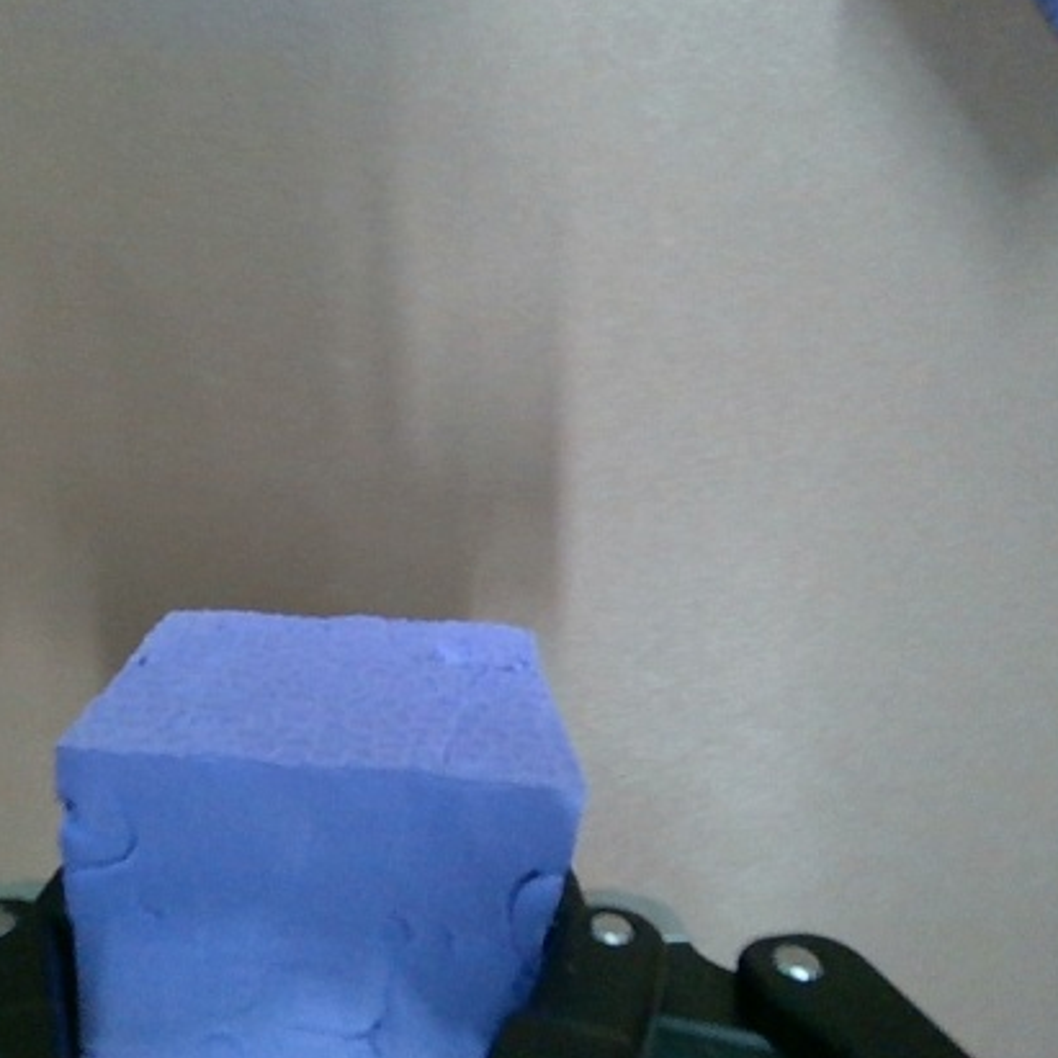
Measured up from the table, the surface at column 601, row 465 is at 0 centimetres.
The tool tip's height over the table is 4 centimetres.
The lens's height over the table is 19 centimetres.
